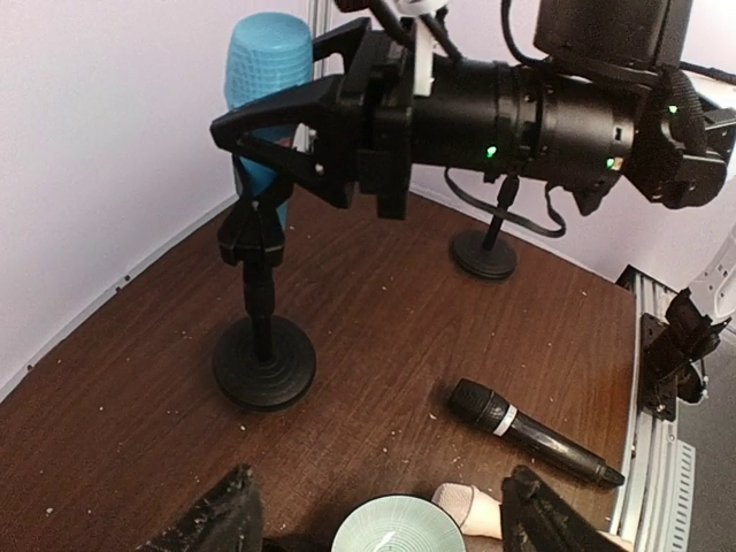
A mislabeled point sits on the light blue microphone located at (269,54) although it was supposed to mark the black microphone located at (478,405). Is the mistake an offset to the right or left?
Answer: left
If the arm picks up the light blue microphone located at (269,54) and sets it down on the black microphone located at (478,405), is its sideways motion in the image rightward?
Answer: yes
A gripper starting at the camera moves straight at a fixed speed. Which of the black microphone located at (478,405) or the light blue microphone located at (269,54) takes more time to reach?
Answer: the black microphone
